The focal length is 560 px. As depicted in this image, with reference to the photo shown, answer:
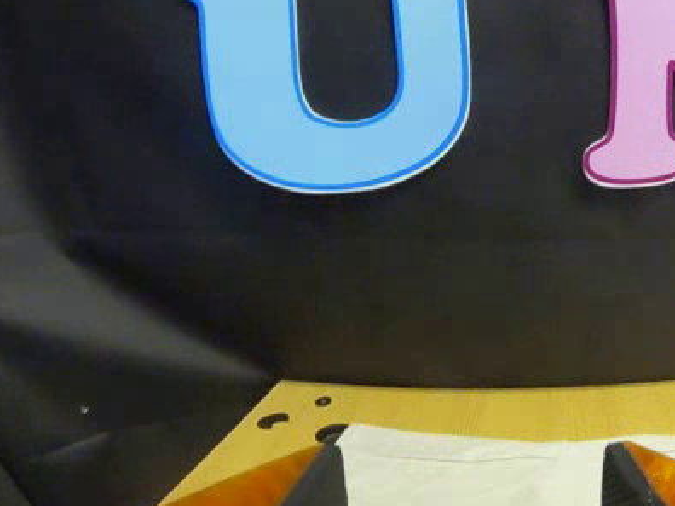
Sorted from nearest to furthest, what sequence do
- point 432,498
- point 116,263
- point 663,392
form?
point 432,498 → point 663,392 → point 116,263

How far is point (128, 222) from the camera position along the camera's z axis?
68.1 cm

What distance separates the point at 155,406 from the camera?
0.785m

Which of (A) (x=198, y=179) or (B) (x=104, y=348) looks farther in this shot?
(B) (x=104, y=348)

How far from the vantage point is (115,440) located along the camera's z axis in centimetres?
76.0

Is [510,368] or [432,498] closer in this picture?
[432,498]

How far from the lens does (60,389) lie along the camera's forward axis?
0.729 meters

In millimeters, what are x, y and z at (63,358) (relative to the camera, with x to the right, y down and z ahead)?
(-416, 180, 730)

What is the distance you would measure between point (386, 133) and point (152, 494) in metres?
0.657

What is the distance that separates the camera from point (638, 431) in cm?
53.0

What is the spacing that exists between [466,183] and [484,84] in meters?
0.116

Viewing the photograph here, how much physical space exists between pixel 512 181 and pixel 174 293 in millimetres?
469

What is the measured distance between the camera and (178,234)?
67.1 centimetres

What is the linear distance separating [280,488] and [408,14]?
483 millimetres

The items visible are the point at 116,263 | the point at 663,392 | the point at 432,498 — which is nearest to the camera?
the point at 432,498

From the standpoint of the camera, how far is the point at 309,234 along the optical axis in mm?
619

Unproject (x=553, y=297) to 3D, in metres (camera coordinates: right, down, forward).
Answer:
(0.240, 0.060, 0.578)

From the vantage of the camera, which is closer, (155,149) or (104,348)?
(155,149)

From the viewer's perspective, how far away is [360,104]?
52.8cm

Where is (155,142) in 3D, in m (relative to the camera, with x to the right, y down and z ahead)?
(-0.223, -0.142, 0.619)

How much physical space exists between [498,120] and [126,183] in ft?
1.500

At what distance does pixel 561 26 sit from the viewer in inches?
17.44

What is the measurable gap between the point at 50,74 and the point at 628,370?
86.6cm
